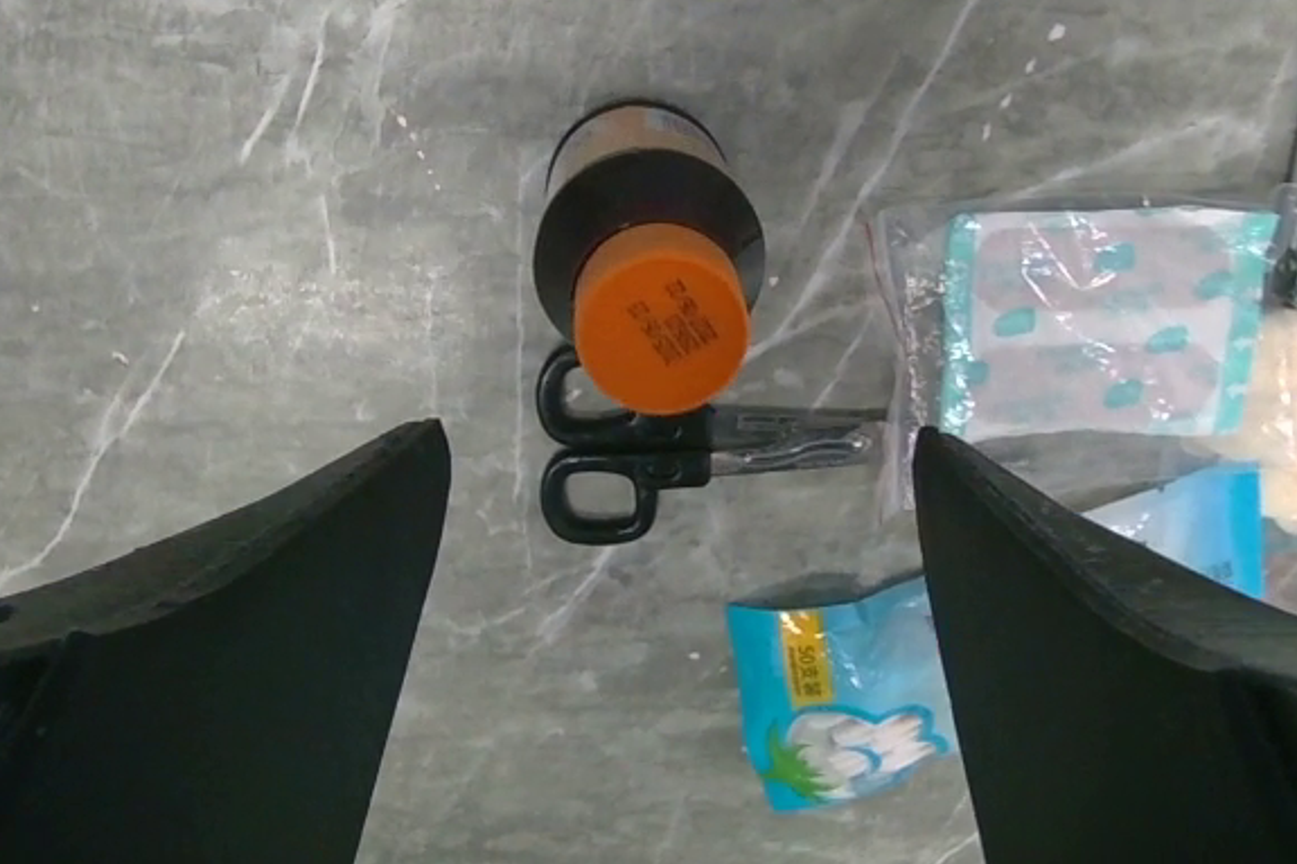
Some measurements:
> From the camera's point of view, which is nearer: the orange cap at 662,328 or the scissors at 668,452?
The orange cap
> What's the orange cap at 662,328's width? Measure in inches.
1.1 in
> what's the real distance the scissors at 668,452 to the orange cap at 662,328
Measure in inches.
4.7 in
